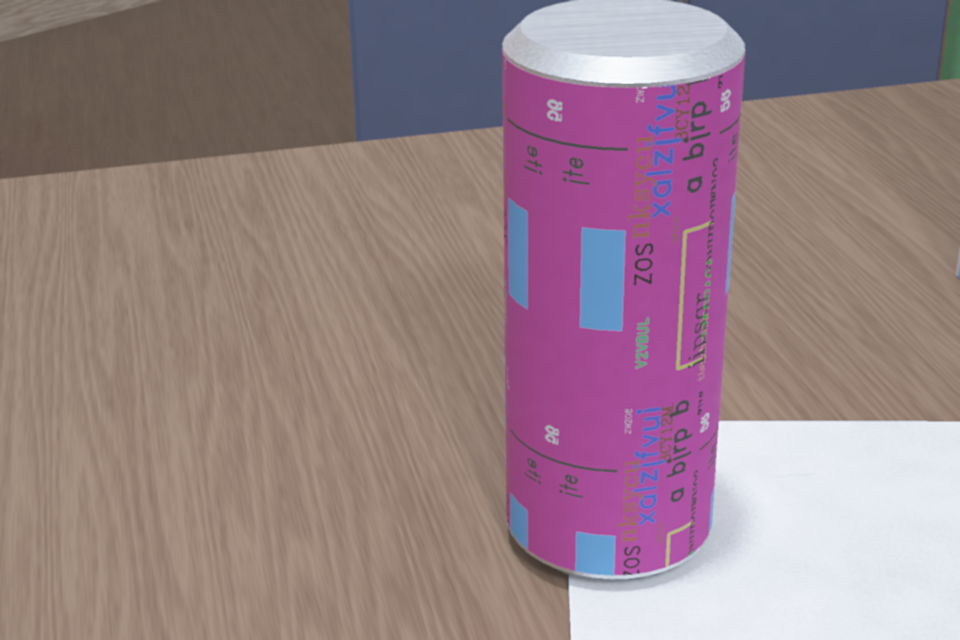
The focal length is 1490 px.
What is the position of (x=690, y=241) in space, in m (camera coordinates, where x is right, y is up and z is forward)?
(0.046, 0.017, 0.325)

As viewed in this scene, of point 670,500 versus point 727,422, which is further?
point 727,422

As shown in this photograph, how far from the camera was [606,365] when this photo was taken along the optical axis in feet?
1.101

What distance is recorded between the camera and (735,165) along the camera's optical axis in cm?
33.2

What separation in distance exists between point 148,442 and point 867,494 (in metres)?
0.203

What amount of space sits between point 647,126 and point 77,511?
0.636ft

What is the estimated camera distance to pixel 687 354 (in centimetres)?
33.9

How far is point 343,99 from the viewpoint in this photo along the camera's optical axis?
2686 millimetres

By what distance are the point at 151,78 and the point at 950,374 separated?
2.513m

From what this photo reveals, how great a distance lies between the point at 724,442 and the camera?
16.70 inches

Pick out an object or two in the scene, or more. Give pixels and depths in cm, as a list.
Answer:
- can (616, 279): 32.5 cm

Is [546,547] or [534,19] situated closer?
[534,19]

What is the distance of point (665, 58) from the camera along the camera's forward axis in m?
0.307

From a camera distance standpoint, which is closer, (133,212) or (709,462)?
(709,462)

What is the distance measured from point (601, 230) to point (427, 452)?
126 millimetres

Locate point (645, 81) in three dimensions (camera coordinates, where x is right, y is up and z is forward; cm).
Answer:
(3.4, 4.9, 30.5)

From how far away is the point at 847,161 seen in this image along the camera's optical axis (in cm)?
61.5

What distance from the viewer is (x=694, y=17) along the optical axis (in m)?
0.331
